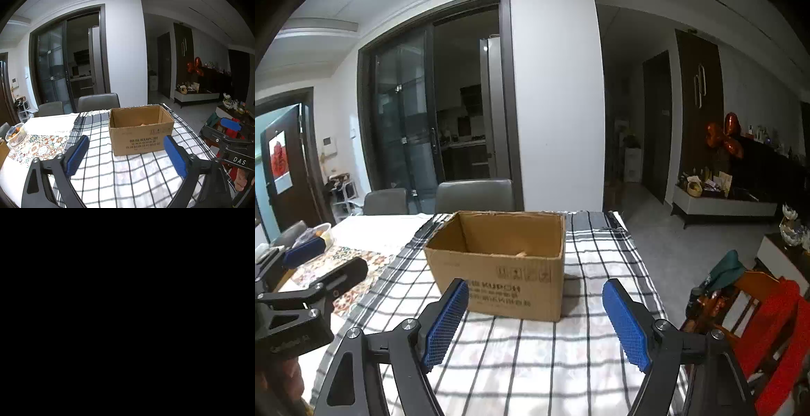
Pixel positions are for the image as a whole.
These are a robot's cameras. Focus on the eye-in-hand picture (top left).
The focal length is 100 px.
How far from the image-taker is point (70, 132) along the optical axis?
0.529 metres

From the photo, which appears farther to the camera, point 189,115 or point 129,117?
point 189,115

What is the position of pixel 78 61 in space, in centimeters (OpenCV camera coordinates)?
(-179.8, -176.3, 307.8)

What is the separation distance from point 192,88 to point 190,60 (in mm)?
810

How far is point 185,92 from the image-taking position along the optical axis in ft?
6.753

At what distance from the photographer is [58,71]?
4.354 ft

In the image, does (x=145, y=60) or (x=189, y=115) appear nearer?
(x=145, y=60)

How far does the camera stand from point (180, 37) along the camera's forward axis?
1805 mm

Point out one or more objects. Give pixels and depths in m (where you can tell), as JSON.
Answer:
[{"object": "patterned mat", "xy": [38, 147]}, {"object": "clear tub", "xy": [17, 135]}, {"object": "table", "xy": [52, 121], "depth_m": 0.650}, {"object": "checked cloth", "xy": [121, 173], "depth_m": 0.305}, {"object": "cardboard box", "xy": [141, 129], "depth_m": 0.318}]

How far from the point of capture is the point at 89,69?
329.6cm

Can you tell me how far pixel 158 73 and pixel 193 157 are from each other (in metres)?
3.732

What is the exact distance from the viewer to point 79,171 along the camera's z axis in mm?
298

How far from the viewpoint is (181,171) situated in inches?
2.38

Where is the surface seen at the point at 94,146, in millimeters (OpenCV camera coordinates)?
(-154, 181, 433)

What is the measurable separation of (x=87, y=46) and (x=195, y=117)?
397.1 centimetres

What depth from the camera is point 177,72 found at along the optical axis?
224.3 cm

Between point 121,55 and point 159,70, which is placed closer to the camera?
point 121,55

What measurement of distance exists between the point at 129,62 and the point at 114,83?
1.288 ft
